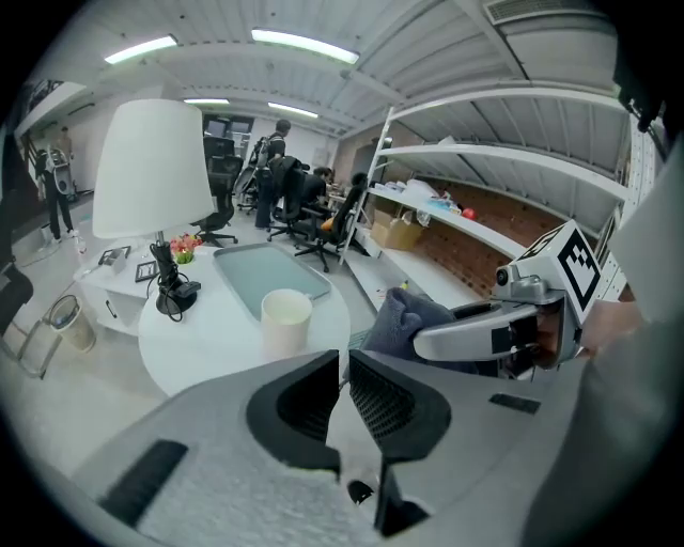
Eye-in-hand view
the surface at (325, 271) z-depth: 1.84 meters.
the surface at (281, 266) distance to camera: 0.50 meters.
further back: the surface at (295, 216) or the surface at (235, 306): The surface at (295, 216).
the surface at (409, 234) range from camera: 1.26 meters.
